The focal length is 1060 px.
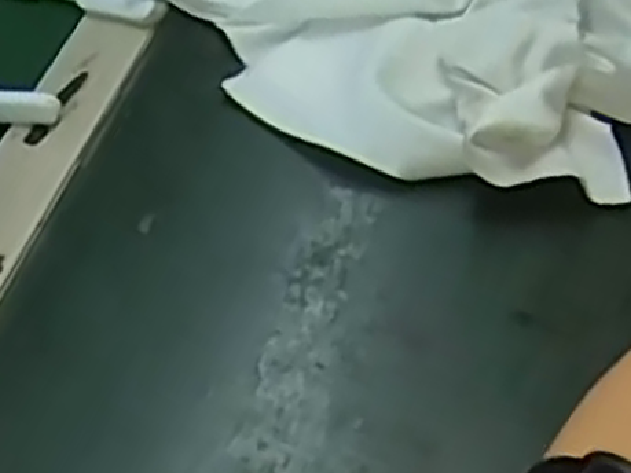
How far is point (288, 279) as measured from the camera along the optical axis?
47.1 cm

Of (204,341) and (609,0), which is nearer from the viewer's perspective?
(204,341)

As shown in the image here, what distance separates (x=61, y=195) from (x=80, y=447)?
137 mm

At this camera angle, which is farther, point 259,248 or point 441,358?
point 259,248

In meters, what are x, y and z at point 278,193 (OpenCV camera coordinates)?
(-0.017, -0.021, 0.505)

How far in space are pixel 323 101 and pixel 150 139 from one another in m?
0.086

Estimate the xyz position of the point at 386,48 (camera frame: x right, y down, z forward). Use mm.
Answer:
(38, -98, 547)

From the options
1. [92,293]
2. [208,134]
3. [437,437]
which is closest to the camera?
[437,437]

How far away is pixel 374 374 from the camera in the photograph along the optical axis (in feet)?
1.425

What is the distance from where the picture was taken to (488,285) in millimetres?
460

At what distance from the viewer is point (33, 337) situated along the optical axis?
45.3cm

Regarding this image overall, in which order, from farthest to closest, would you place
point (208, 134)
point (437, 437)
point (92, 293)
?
point (208, 134), point (92, 293), point (437, 437)

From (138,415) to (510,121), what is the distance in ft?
0.675

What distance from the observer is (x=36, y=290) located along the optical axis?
0.470 m

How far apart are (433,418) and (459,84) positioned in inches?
7.07

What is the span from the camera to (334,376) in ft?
1.429

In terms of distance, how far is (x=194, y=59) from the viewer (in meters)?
0.565

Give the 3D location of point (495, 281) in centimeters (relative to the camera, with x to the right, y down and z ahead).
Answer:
(7.9, 2.0, 46.2)

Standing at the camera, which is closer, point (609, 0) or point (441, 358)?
point (441, 358)

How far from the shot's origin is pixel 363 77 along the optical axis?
528 mm

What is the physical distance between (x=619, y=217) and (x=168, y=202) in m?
0.210

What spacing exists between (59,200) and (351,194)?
0.134m

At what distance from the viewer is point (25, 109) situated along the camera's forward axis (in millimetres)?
526
